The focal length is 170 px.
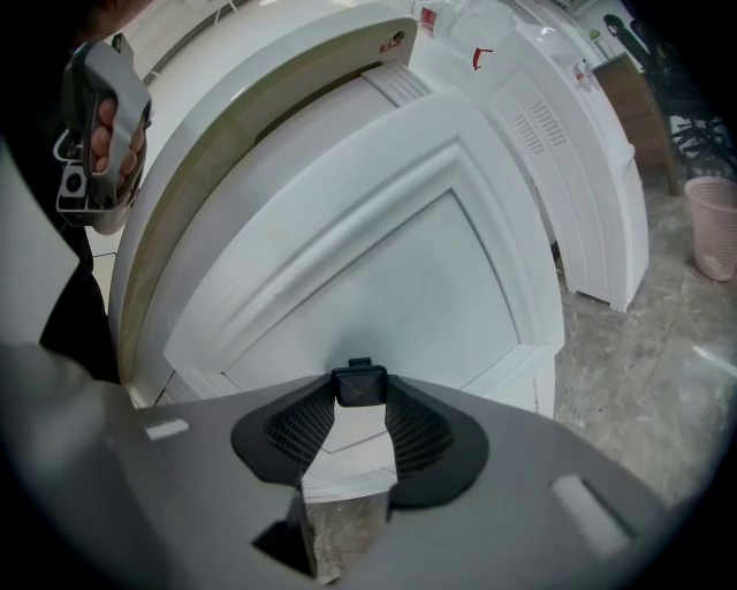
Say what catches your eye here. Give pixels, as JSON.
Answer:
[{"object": "white appliance", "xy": [570, 151]}, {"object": "pink bin", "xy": [713, 225]}]

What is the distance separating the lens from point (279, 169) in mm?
113

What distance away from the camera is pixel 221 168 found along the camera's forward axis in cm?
10.5
